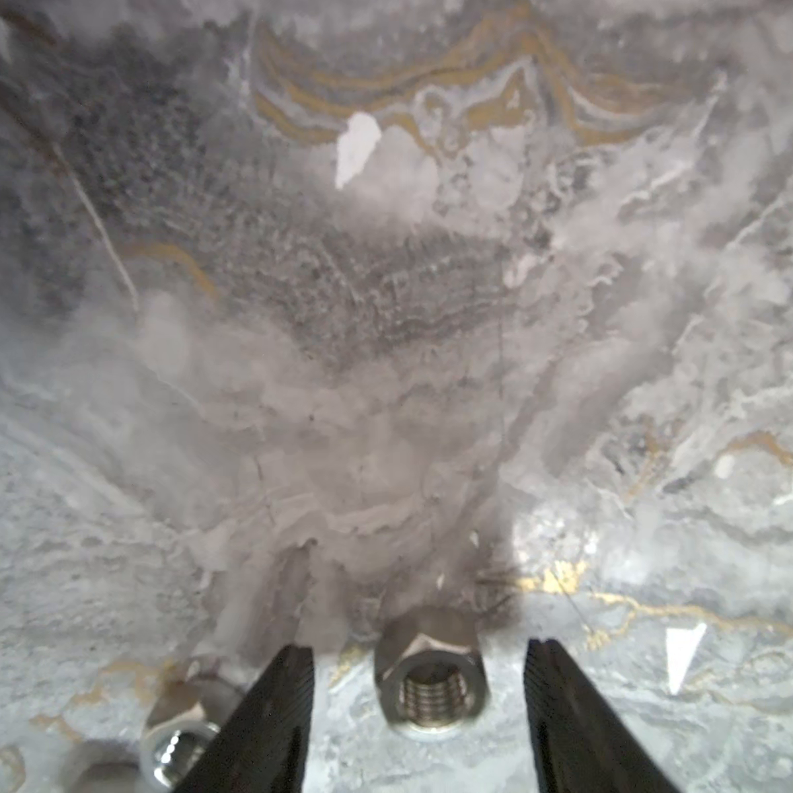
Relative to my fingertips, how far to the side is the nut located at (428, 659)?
0.002m right.
